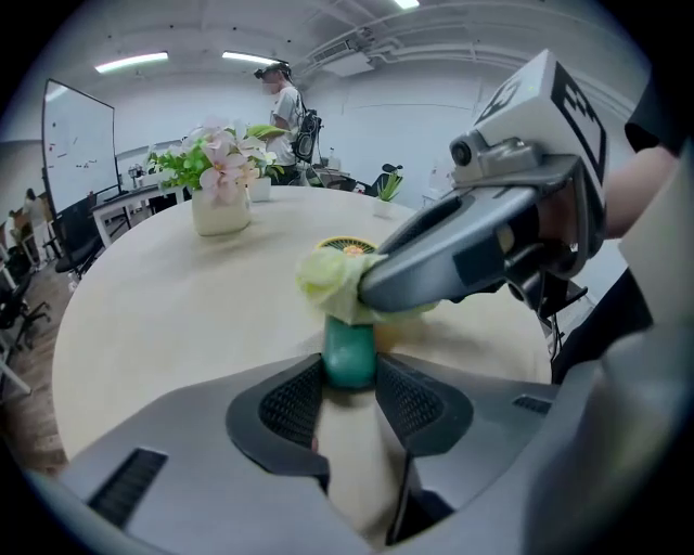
The camera is separated from the little round yellow plastic fan near (348, 349) by four inches.
The range from the camera to the surface at (350, 403) is four inches.
Seen from the camera, of the surface at (389, 196) and the surface at (439, 173) the further one is the surface at (439, 173).
Of the surface at (215, 183) and the surface at (277, 229), the shallower in depth is the surface at (215, 183).
